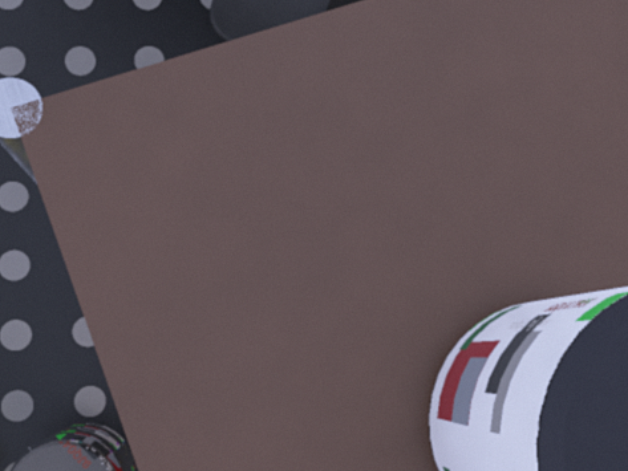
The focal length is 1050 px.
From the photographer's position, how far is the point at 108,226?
0.314 m

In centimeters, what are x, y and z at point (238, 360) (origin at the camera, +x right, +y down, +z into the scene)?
(-2.3, 3.7, 31.4)

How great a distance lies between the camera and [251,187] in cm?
32.1

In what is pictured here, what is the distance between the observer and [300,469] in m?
0.313

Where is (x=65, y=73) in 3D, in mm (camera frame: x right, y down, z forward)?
(-188, -123, 809)

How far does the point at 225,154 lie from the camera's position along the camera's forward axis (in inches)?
12.63

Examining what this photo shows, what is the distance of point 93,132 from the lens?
12.48 inches

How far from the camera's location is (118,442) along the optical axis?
740 millimetres

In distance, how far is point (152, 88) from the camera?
321 mm

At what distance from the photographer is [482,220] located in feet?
1.075

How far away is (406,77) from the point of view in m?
0.330
